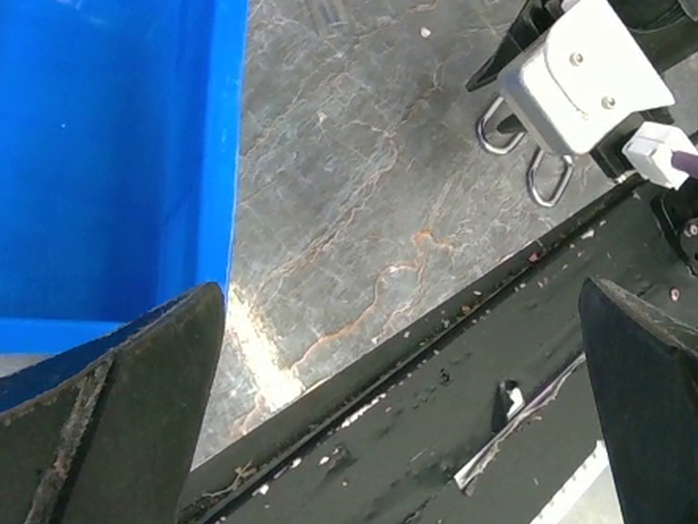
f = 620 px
Please tell me the depth of the spot at pixel x=686, y=0 as seen from the camera. [centimeters] Round it.
approximately 24 centimetres
depth of the spot at pixel x=130, y=463
[centimeters] Round it.
approximately 11 centimetres
which is deeper the spot at pixel x=8, y=474 or the spot at pixel x=11, y=108
the spot at pixel x=11, y=108
